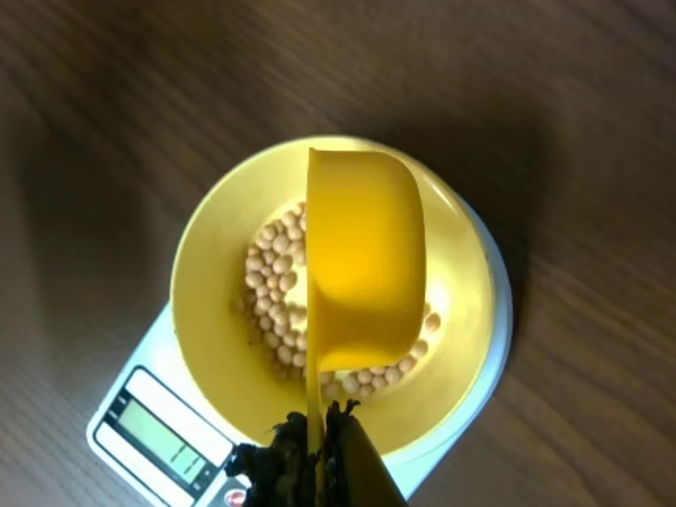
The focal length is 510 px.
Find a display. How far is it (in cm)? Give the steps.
Pixel: (140, 423)
Edge pixels: (124, 410), (198, 473)
Size in pixels = √((198 − 124)² + (473 − 410)²) = 97 px
Actual size ≈ 5.2 cm
Distance from the camera = focal length × actual size ÷ size in pixels = 510 × 5.2 ÷ 97 = 27.3 cm
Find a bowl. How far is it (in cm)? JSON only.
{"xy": [405, 412], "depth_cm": 19.7}
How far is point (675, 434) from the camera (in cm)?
24.0
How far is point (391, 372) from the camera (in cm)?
21.9
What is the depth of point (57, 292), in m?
0.297
